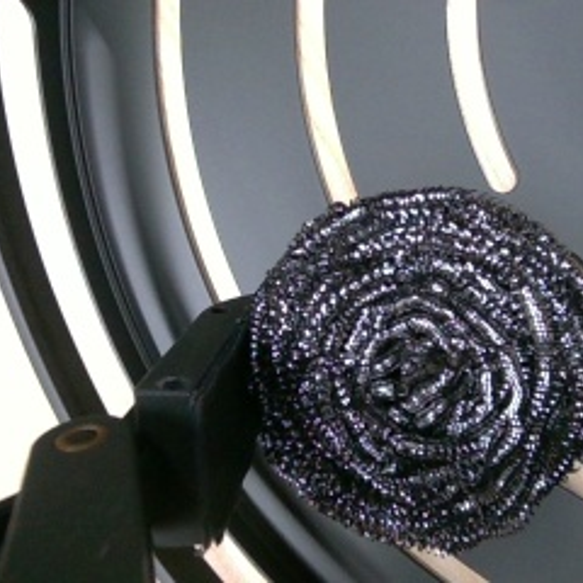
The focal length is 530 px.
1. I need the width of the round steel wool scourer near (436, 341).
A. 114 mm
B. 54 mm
B.
